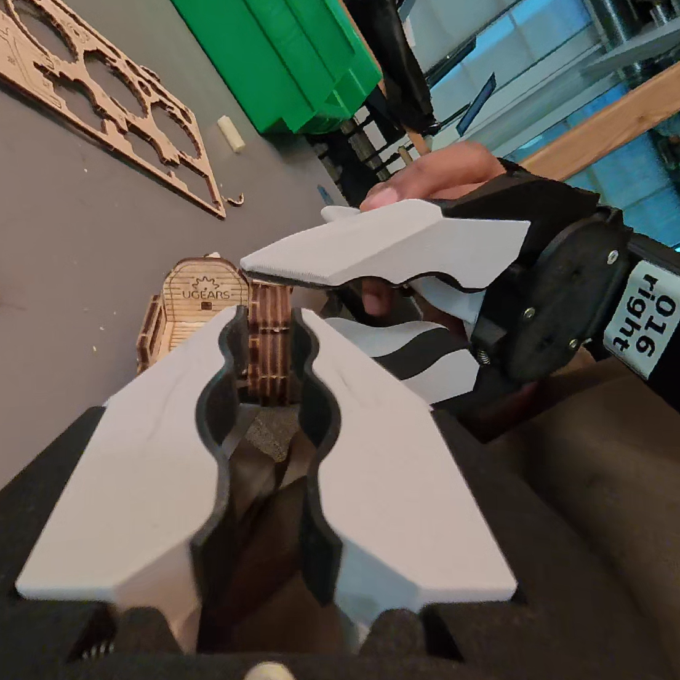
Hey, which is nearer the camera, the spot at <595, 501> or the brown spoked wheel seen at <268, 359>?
the brown spoked wheel seen at <268, 359>
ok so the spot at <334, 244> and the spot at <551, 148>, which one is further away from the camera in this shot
the spot at <551, 148>
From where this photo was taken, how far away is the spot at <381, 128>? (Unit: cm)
255.2 centimeters
